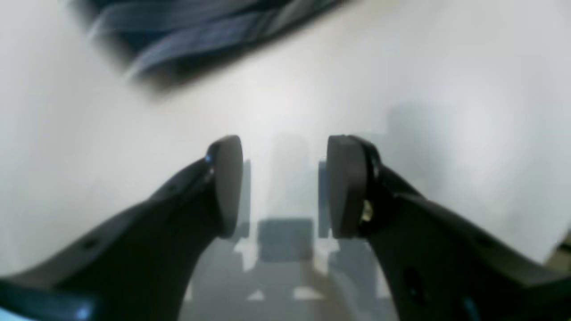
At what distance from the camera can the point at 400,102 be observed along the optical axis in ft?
0.46

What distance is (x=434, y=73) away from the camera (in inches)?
5.50

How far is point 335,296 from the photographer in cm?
14.5

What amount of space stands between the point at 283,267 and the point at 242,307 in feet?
0.11

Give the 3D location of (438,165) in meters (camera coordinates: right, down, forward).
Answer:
(0.086, 0.001, 0.141)

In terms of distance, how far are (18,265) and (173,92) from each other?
13.9cm

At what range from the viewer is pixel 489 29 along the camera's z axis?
0.13 meters

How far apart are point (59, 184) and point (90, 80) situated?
0.07 meters

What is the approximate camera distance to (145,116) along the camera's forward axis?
0.14m

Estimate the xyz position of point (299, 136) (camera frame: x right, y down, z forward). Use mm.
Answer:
(5, -16, 143)

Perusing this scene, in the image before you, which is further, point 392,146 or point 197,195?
point 392,146

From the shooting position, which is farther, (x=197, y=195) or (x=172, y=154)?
(x=172, y=154)

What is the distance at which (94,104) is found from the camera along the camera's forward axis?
14.2 centimetres

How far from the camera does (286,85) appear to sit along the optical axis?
142 millimetres

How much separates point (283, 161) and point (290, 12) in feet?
0.28

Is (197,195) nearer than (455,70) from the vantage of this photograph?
Yes

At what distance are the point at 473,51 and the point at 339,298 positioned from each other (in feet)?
0.54

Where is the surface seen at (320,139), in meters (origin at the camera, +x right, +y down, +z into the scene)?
(0.017, -0.014, 0.143)

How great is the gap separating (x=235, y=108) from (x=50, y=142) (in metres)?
0.11

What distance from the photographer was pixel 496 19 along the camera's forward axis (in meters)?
0.13

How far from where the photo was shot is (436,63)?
139 mm
